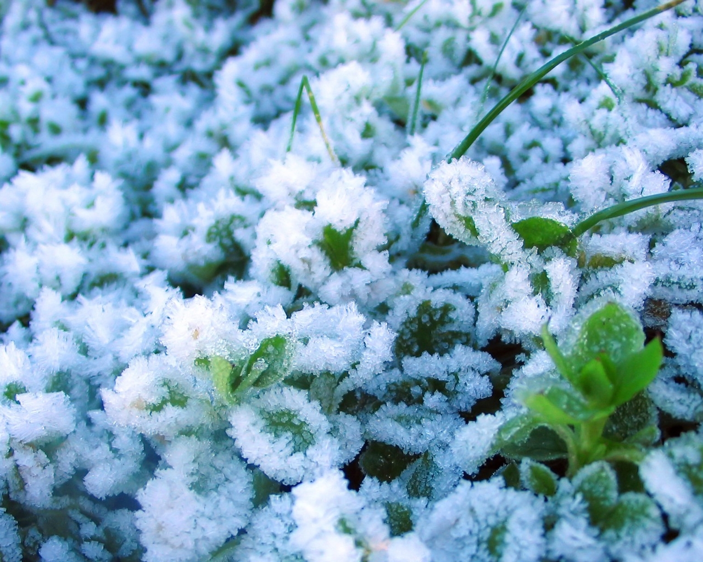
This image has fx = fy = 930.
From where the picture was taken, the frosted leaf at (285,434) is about 132 mm away.
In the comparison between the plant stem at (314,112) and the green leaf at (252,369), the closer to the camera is the green leaf.
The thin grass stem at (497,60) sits 166 mm from the camera.
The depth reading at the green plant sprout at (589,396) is 116 mm.
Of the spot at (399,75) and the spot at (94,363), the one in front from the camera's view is the spot at (94,363).
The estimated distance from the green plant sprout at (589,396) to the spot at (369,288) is 46 mm.
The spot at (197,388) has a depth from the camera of 137 mm.
